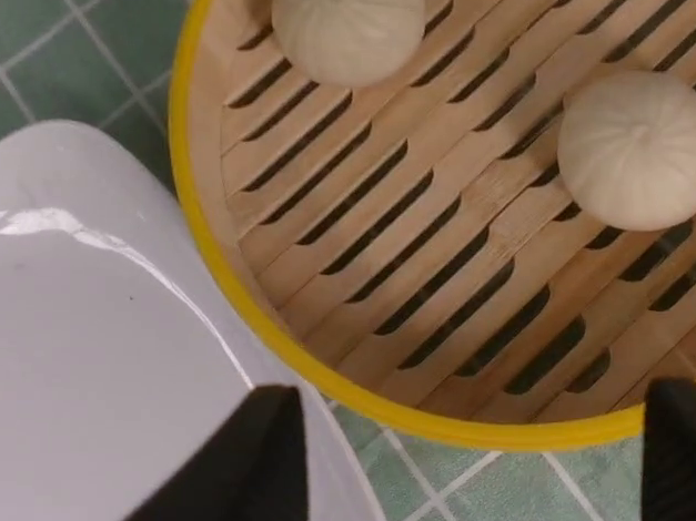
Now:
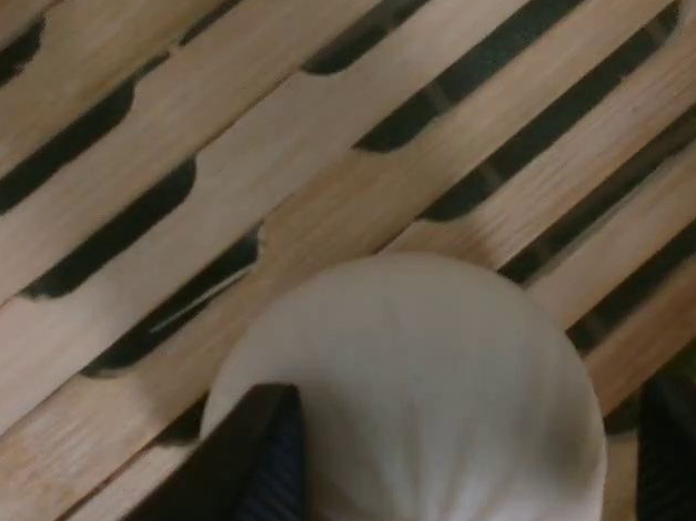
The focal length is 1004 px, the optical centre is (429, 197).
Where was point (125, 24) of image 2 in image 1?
[504, 26]
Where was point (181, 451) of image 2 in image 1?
[540, 186]
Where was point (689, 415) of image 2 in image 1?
on the gripper
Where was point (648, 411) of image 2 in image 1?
on the gripper
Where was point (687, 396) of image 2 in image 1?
on the gripper
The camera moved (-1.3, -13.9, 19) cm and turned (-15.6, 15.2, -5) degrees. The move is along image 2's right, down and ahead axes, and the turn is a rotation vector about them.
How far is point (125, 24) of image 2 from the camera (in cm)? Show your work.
Same point in image 1: (504, 26)
Lens distortion: small
With the camera's turn undone = (504, 26) rotated by (15.6, -15.2, 5) degrees = (258, -287)
Disparity in y = -287 - 24 = -311 px
Pixels from centre = -287 - 197 = -484 px
Depth = (focal length · move down - pixels from centre · move ahead) / disparity = (1004 · (-13.9) - (-484) · 19) / (-311) = (-13955.6 - (-9196)) / (-311) = -4759.6 / (-311) = 15.3 cm
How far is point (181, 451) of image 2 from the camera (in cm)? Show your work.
Same point in image 1: (540, 186)
Lens distortion: small
With the camera's turn undone = (540, 186) rotated by (15.6, -15.2, 5) degrees = (283, -99)
Disparity in y = -99 - 451 = -550 px
Pixels from centre = -99 - 197 = -296 px
Depth = (focal length · move down - pixels from centre · move ahead) / disparity = (1004 · (-13.9) - (-296) · 19) / (-550) = (-13955.6 - (-5624)) / (-550) = -8331.6 / (-550) = 15.1 cm
